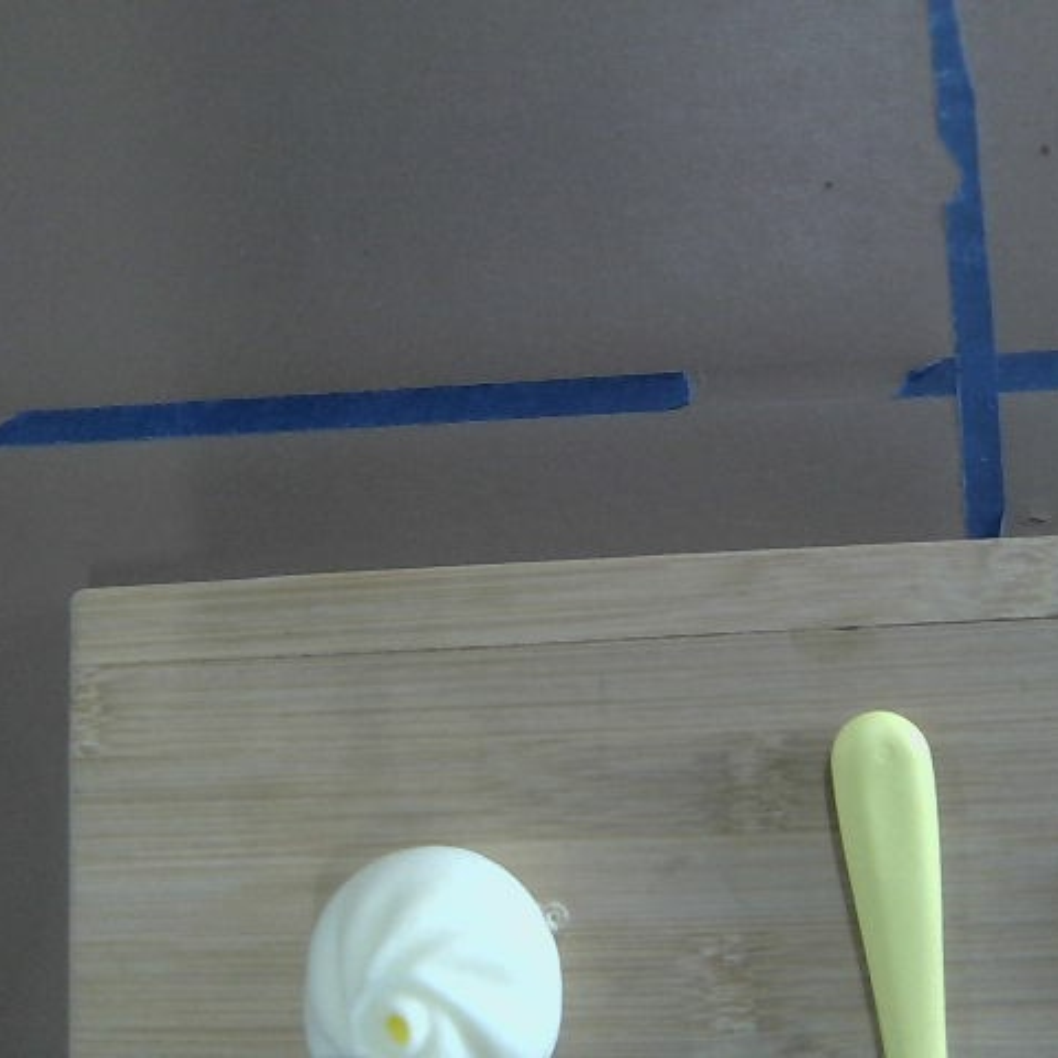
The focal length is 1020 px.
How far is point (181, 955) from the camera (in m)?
0.247
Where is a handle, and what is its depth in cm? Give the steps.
Position in the image: (884, 776)
Edges: (852, 890), (939, 881)
Size in pixels = sqrt((939 - 852)^2 + (890 - 881)^2) = 87 px
Real size ≈ 1.9 cm
Distance = focal length * real size / size in pixels = 1020 * 1.9 / 87 = 22.3 cm
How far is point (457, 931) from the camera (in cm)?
21.3
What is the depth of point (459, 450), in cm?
27.0
